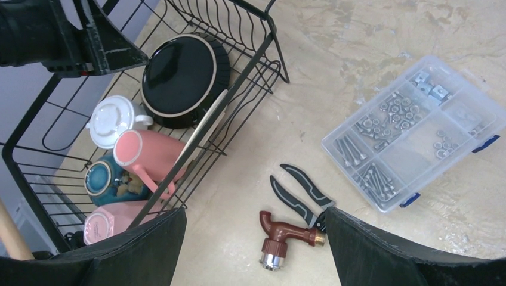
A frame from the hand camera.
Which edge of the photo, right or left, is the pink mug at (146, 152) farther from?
right

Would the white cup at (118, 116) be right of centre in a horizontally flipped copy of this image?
yes

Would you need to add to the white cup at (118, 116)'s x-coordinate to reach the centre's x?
yes

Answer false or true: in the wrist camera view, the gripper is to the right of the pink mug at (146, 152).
true

